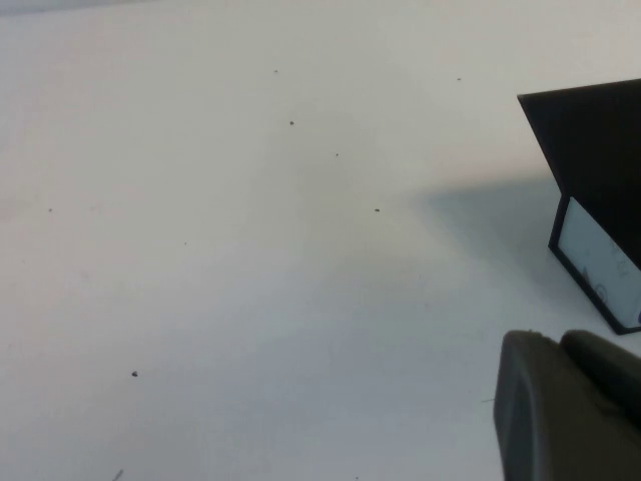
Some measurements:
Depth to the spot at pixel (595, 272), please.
Approx. 11.0in
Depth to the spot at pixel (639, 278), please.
Approx. 9.8in
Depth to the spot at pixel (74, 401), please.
Approx. 9.9in
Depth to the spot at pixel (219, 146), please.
Approx. 15.3in
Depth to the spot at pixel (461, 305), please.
Approx. 11.2in
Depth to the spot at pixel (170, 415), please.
Approx. 9.7in
